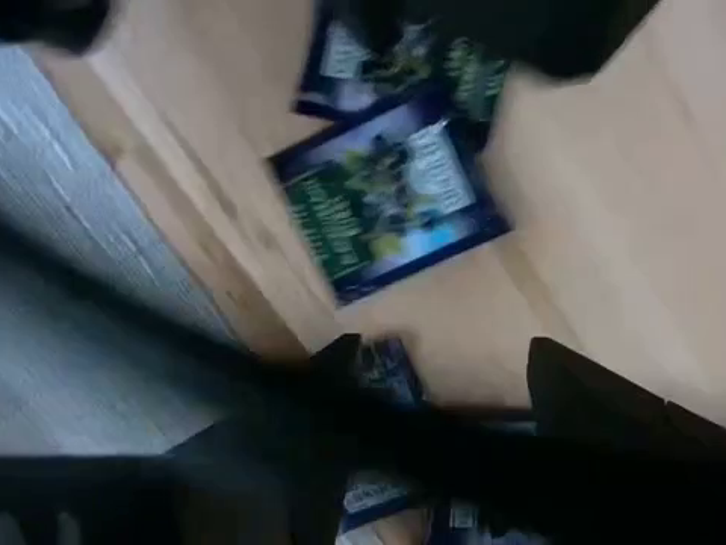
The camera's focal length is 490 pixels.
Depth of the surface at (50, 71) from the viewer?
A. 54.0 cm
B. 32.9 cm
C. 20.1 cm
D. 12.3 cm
C
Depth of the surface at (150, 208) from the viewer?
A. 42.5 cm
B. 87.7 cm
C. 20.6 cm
C
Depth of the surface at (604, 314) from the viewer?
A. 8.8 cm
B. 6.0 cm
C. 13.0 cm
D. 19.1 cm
D
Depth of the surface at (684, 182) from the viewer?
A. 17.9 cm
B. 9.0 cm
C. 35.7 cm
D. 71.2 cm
A
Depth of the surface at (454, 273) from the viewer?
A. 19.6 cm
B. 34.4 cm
A
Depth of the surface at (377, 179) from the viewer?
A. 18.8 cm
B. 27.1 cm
A
